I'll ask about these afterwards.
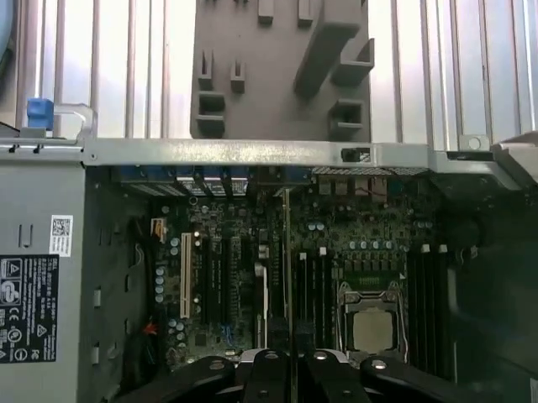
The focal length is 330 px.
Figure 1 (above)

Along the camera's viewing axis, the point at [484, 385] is 31.9 centimeters out.
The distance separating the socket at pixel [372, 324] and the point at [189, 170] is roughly 25.6 centimeters.
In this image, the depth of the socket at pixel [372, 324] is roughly 35.6 centimeters.
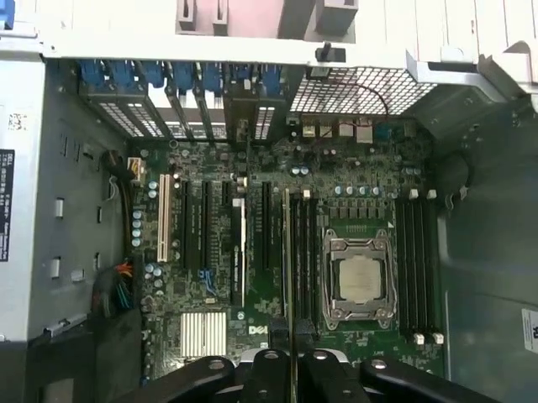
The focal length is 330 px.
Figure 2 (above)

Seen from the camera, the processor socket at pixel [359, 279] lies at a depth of 34.0 centimeters.
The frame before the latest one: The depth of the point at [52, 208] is 20.4 centimeters.
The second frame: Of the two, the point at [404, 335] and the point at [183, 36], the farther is the point at [404, 335].
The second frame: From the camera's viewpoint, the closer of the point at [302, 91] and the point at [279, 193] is the point at [302, 91].
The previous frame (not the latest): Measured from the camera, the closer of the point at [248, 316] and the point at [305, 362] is the point at [305, 362].
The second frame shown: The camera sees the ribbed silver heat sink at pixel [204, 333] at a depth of 32.0 centimeters.
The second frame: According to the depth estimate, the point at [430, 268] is 35.3 centimeters from the camera.
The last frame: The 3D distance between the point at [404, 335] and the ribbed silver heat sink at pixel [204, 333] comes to 20.5 centimeters.
